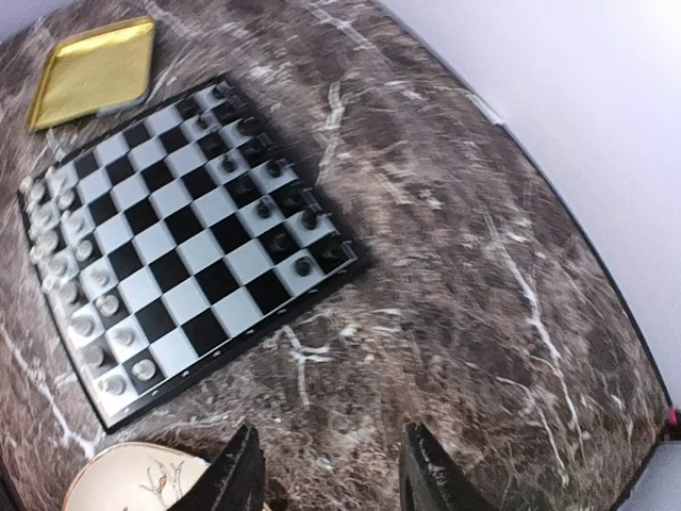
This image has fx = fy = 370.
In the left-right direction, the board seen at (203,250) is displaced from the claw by eleven centimetres to the left.
